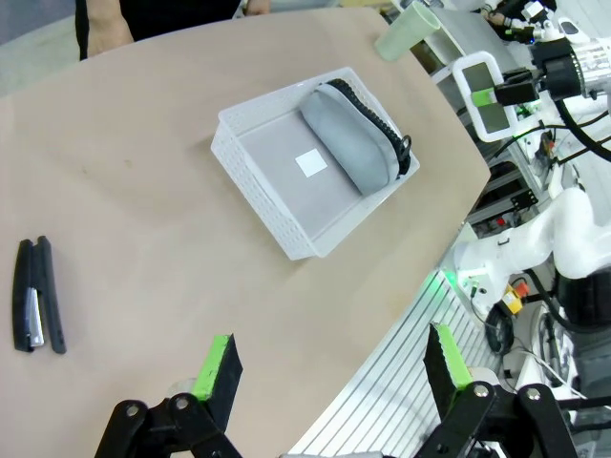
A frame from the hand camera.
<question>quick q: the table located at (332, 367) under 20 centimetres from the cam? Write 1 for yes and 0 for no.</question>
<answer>0</answer>
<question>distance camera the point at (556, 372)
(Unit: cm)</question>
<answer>85.1</answer>
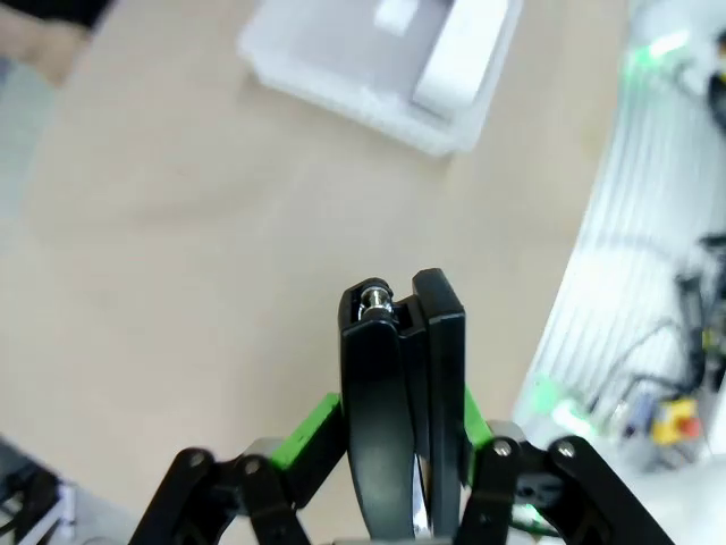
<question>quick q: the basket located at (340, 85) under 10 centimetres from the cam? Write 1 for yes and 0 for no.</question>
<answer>0</answer>
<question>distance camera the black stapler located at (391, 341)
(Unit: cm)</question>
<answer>11.0</answer>
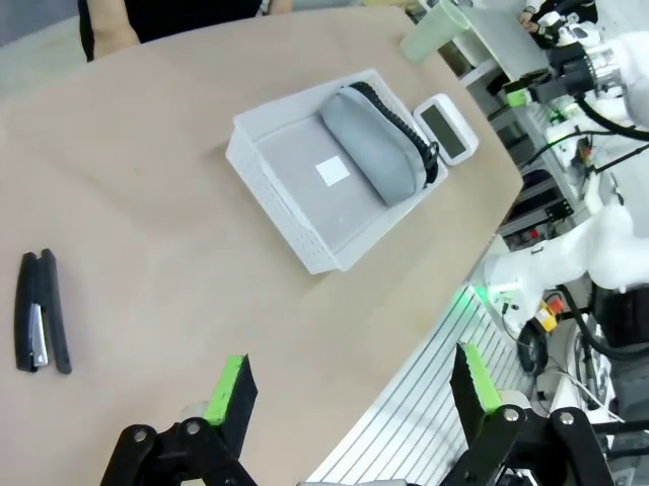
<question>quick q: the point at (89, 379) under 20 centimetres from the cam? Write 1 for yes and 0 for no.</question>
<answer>0</answer>
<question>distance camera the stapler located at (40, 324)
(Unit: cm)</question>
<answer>27.0</answer>
